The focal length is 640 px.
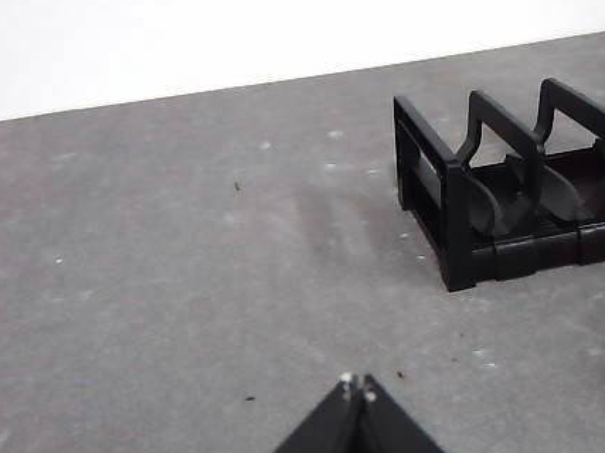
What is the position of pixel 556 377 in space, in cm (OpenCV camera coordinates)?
(11.9, 7.1, 29.1)

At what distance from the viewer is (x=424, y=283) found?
0.37m

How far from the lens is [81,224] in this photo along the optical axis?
0.49 m

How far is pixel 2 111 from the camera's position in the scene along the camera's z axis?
29.61 inches

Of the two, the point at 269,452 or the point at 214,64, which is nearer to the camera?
the point at 269,452

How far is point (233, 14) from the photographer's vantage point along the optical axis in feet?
2.43

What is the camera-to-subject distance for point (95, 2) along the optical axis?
716 millimetres

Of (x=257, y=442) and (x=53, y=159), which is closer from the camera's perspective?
(x=257, y=442)

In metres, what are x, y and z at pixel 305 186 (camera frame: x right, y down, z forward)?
(0.002, -0.032, 0.509)

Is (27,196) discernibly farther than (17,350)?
Yes

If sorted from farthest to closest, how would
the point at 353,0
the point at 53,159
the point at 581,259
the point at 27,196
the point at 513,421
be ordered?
1. the point at 353,0
2. the point at 53,159
3. the point at 27,196
4. the point at 581,259
5. the point at 513,421

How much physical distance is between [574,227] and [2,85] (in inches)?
24.72

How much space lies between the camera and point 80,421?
0.31m

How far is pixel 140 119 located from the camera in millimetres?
700

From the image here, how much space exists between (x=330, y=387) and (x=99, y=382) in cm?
11.9

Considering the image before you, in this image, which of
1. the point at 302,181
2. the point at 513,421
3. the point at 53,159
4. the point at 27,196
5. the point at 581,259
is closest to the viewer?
the point at 513,421

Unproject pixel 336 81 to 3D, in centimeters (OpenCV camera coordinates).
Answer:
(3.9, -16.4, 73.8)

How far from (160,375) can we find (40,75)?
1.703ft

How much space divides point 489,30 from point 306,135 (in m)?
0.33

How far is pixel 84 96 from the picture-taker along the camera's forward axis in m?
0.76

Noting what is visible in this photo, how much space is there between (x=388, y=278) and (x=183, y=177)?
0.24 meters

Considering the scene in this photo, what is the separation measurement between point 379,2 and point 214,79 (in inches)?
8.24

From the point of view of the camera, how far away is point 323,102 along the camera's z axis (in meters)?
0.68
